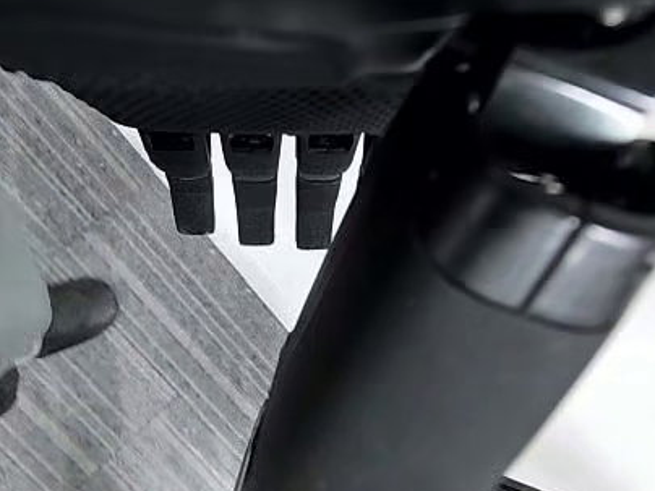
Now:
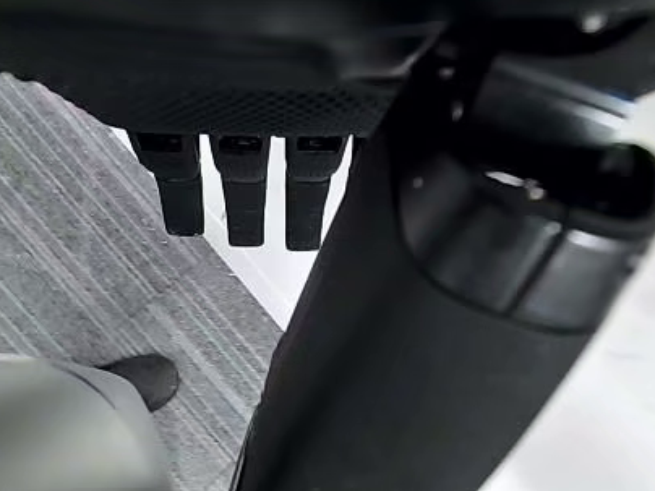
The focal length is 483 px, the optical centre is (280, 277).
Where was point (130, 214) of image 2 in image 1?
[62, 132]
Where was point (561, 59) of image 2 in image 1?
on the gripper
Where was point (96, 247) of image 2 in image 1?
[23, 166]
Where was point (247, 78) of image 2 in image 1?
on the gripper
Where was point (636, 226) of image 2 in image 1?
on the gripper
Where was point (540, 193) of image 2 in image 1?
on the gripper
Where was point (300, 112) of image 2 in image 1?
on the gripper
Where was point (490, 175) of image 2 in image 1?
on the gripper
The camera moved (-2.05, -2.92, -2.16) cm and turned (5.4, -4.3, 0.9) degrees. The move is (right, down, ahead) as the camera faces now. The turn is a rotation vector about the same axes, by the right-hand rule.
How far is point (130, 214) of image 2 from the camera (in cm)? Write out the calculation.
In image 1: (62, 132)
Lens distortion: small
With the camera's turn undone = (62, 132) rotated by (-5.4, 4.3, -0.9) degrees = (107, 187)
Shift in y = 187 − 214 = -27 px
Pixels from centre = 187 − 277 = -90 px
Depth = (focal length × move down − pixels from centre × move ahead) / shift = (483 × (-2.92) − (-90) × (-2.16)) / (-27) = (-1410.36 − 194.4) / (-27) = -1604.76 / (-27) = 59.4 cm
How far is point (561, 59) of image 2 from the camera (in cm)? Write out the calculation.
In image 1: it moves with the camera, so can't triangulate
Depth by eye ≈ 4.2 cm
